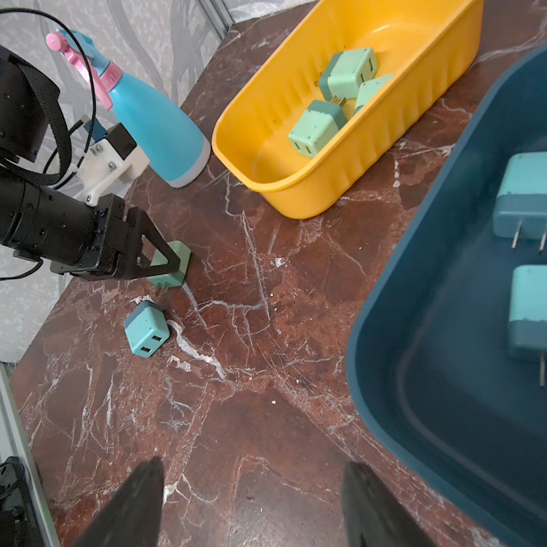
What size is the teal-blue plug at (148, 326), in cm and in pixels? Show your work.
True size ≈ 4.7 cm
Edges: (130, 345), (162, 313)
Size in the image = √((162 - 130)² + (345 - 313)²) = 45 px
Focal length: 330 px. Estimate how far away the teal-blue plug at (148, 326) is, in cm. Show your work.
Distance from the camera = focal length · true size / size in the image = 330 · 4.7 / 45 = 34.5 cm
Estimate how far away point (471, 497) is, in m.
0.135
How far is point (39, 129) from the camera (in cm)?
25.0
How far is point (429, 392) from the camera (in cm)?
20.5
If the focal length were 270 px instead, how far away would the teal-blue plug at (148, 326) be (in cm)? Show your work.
Distance from the camera = focal length · true size / size in the image = 270 · 4.7 / 45 = 28.2 cm
